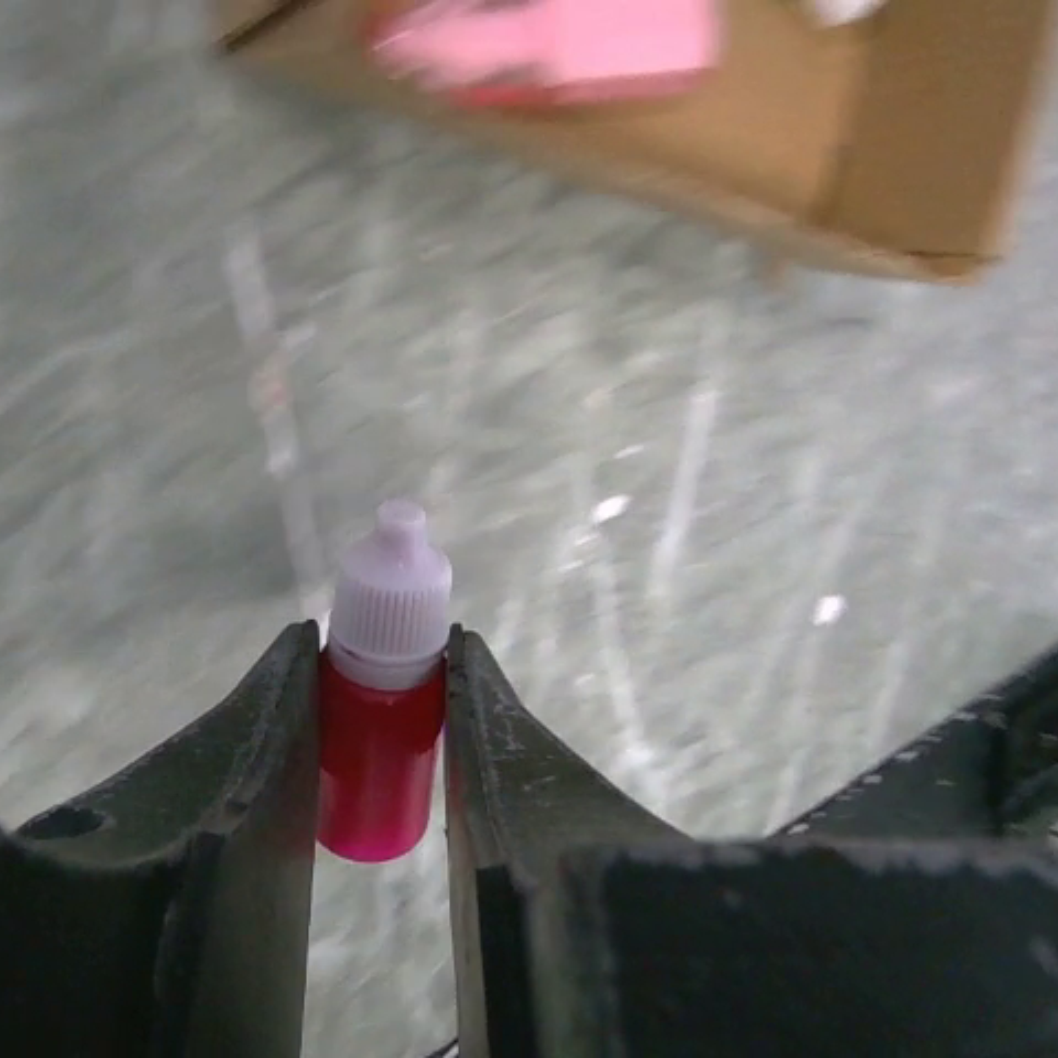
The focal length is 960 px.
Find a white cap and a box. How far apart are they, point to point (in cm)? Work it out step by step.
White cap: at (389, 627), depth ≈ 12.6 cm
Box: at (843, 144), depth ≈ 26.3 cm
Offset across the image ≈ 17.1 cm
Depth offset = 26.3 − 12.6 = 13.7 cm
Total distance = √(offset across the image² + depth offset²) = √(17.1² + 13.7²) = 21.9 cm
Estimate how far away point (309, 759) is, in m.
0.092
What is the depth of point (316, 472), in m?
0.201
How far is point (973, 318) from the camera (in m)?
0.316
